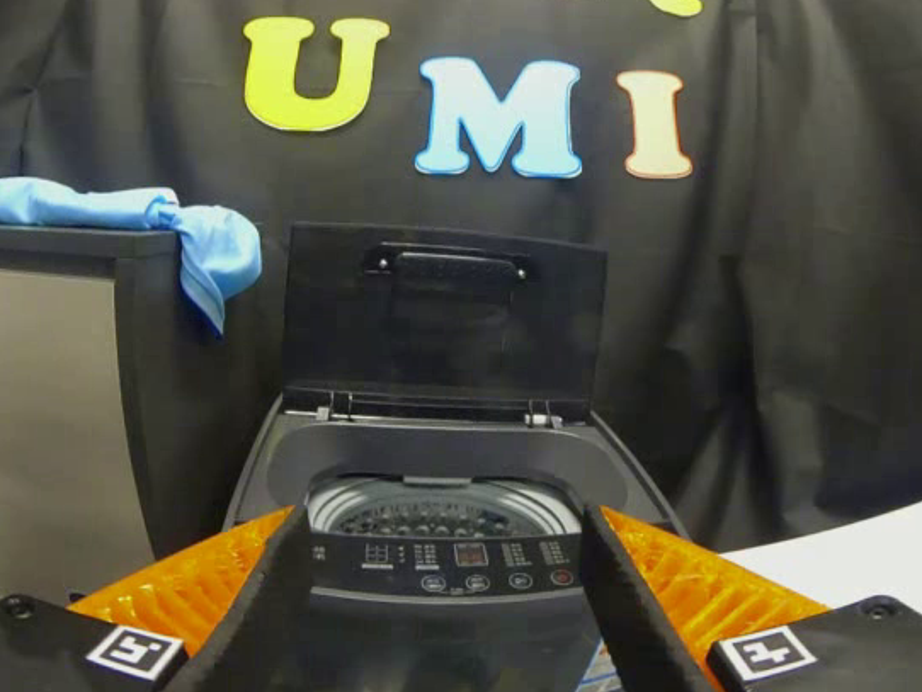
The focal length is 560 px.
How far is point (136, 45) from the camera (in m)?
0.954
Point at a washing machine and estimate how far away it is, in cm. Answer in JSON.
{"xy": [441, 454], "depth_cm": 58.9}
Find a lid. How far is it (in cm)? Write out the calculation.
Location: (441, 318)
Endpoints: (284, 314), (600, 332)
Apparent size = √((600 − 284)² + (332 − 314)²) = 317 px
Physical size ≈ 35.6 cm
Depth = focal length × physical size ÷ apparent size = 560 × 35.6 ÷ 317 = 62.9 cm
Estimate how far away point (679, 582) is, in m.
0.099
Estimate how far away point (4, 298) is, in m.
0.297
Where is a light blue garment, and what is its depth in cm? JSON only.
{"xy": [17, 199], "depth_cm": 31.5}
